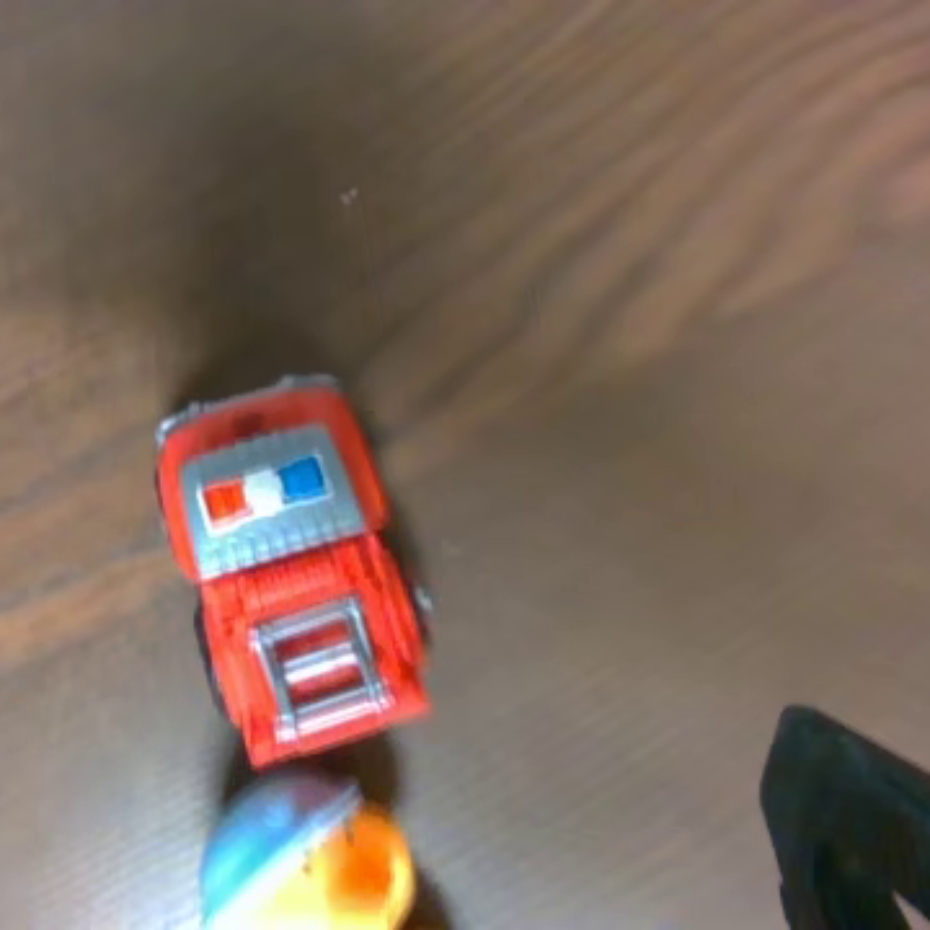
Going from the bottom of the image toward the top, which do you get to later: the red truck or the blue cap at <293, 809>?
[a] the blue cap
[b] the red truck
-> [b]
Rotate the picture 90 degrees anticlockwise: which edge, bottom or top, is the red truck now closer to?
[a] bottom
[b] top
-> [a]
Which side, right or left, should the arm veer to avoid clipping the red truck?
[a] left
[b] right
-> [b]
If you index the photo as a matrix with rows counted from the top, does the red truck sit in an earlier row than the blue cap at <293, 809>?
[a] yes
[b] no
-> [a]
